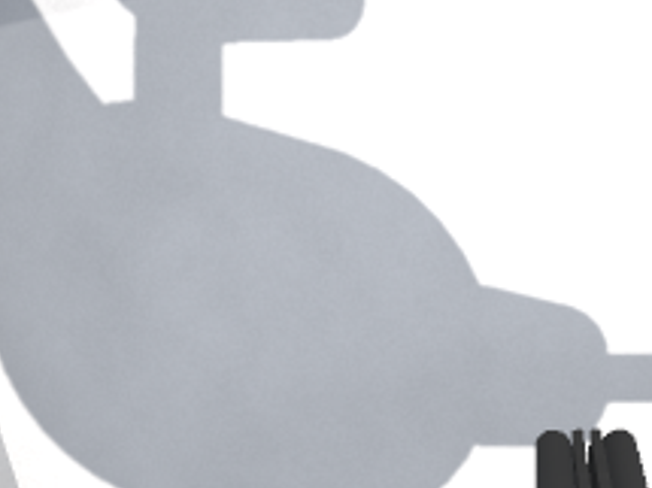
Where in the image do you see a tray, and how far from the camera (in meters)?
(420,198), 0.139 meters

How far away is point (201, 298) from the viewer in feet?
0.500

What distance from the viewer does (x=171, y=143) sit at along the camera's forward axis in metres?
0.147

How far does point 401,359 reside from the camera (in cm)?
14.6

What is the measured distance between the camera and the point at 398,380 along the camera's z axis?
0.147 m
